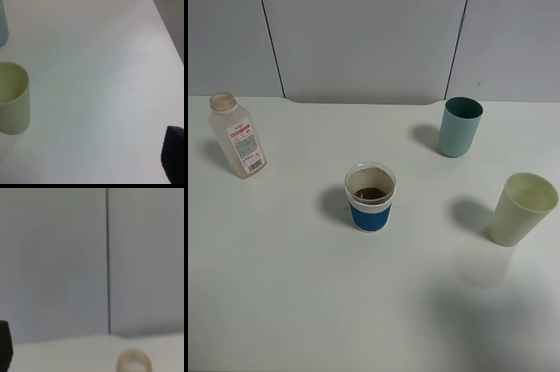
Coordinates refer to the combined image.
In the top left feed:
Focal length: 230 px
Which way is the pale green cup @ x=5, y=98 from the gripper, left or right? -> left
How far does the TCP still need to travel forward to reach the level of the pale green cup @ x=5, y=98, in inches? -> 10
